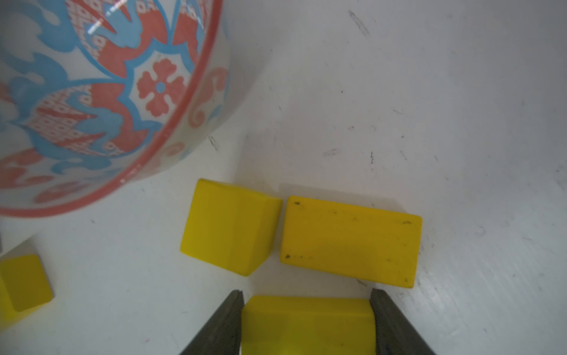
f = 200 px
Question: To move the yellow cube seen at (230, 227) onto the spot of the yellow brick seen at (350, 239) by the shortest path, which way does it go in the image, left or right?
Answer: right

Question: Turning the camera which way, left or right, would succeed in moving the patterned bowl seen at (92, 91) toward the centre of the frame?
Answer: left

Question: A cursor meant for the yellow brick seen at (350, 239) was placed on the yellow cube seen at (230, 227) by mistake. Which direction, as seen in this photo, corrects it: right or left?
Answer: right

